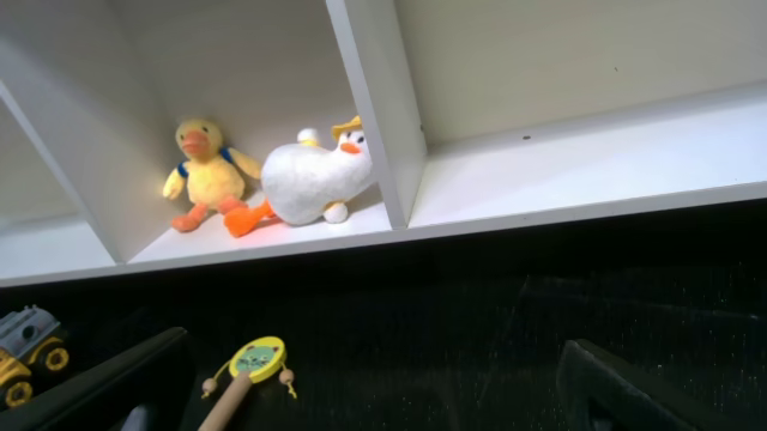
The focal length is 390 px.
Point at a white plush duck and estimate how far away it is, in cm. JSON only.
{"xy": [309, 180], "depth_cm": 30.9}
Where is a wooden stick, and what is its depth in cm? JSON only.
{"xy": [247, 371], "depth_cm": 32.1}
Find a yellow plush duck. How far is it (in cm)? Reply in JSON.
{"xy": [206, 171], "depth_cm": 39.4}
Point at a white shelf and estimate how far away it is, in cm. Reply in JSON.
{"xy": [575, 143], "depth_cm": 32.4}
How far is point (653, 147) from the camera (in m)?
0.282
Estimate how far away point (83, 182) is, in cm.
34.2
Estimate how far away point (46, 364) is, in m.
0.400
